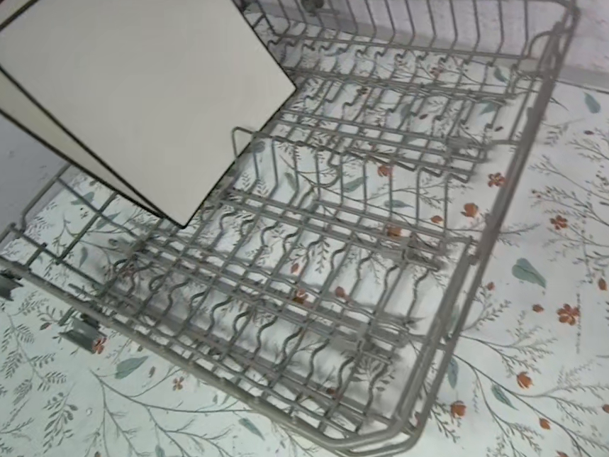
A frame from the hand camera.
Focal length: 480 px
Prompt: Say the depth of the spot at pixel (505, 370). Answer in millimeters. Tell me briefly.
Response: The distance from the camera to the spot at pixel (505, 370) is 340 millimeters.

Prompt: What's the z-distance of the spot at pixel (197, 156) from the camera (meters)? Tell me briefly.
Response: The distance between the lens and the spot at pixel (197, 156) is 0.55 meters.

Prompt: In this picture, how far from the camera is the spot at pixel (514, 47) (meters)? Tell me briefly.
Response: The depth of the spot at pixel (514, 47) is 0.50 meters.

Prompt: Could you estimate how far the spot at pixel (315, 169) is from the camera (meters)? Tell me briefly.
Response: The depth of the spot at pixel (315, 169) is 0.53 meters.

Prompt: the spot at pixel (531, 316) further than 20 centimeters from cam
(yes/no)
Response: Yes

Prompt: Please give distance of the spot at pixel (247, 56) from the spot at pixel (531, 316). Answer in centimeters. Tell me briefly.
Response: distance from the spot at pixel (247, 56) to the spot at pixel (531, 316) is roughly 41 centimeters

